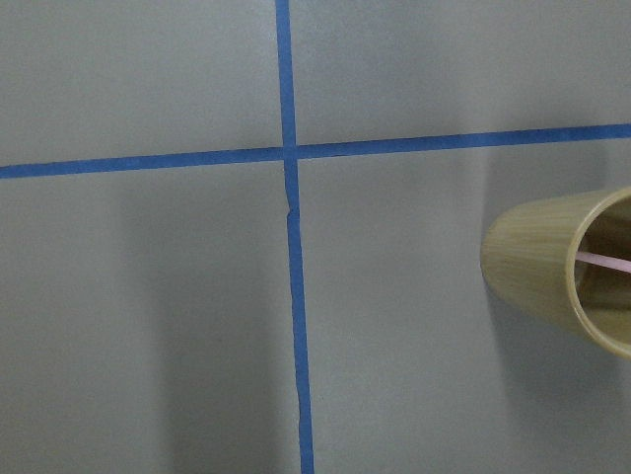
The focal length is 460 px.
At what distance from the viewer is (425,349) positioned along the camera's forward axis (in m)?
0.339

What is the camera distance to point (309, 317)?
343 millimetres

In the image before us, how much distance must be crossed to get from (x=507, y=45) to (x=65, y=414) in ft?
1.420

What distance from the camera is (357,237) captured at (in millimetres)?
339

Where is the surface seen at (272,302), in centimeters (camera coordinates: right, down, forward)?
(-3.3, 5.1, 34.3)

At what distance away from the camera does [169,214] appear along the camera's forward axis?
34.5 centimetres

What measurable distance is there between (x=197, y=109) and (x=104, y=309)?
0.552 ft

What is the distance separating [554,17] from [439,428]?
31.1cm

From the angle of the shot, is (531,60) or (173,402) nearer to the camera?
(531,60)

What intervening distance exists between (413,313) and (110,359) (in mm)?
234

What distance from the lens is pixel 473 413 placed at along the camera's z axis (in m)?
0.339

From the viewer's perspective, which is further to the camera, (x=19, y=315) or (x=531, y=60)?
(x=19, y=315)

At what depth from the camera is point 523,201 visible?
332 mm

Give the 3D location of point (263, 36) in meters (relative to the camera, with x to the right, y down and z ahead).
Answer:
(-0.039, -0.147, 0.336)

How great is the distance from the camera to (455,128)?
333 mm

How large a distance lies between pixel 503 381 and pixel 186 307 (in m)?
0.243

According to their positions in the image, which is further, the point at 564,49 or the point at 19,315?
the point at 19,315

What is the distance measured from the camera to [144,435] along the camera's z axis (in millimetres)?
351

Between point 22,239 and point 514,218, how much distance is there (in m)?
0.359

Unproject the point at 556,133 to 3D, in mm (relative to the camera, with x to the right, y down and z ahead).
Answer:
(173, -73, 329)

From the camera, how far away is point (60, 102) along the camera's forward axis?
1.131 feet
